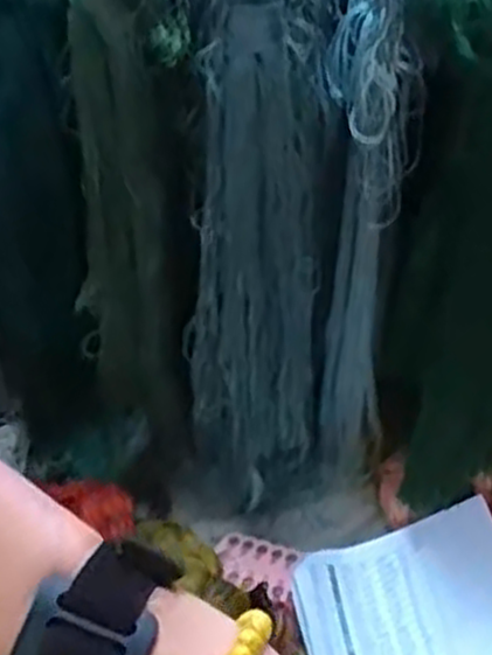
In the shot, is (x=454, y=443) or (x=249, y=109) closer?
(x=249, y=109)

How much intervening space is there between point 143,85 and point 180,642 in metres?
0.516

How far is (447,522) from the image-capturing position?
0.862 meters

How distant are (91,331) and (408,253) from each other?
0.955ft

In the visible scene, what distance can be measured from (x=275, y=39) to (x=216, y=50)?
1.72 inches

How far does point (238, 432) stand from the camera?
34.18 inches

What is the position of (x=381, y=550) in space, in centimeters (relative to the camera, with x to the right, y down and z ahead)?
(13.1, 21.5, 86.5)

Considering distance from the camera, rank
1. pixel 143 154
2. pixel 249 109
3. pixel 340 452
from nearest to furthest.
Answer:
pixel 249 109 < pixel 143 154 < pixel 340 452

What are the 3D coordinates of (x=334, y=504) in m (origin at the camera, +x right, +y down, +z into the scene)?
(0.095, 0.188, 0.951)

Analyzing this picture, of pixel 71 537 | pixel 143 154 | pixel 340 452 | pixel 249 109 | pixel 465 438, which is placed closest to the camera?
pixel 71 537

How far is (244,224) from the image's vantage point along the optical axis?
0.714m

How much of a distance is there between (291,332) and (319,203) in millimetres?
137

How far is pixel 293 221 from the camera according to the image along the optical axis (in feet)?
2.337

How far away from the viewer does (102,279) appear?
2.614ft

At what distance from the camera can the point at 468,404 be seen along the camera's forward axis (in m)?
0.799

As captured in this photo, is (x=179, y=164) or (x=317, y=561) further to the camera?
(x=317, y=561)

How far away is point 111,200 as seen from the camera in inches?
29.72

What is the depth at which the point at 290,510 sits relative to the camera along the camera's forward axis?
943mm

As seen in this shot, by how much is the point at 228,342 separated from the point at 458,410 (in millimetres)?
218

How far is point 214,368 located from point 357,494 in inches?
9.15

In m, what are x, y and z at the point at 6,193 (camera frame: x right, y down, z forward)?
(-0.203, -0.114, 0.762)

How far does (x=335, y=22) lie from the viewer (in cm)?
66.0

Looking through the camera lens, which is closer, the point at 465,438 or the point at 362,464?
the point at 465,438
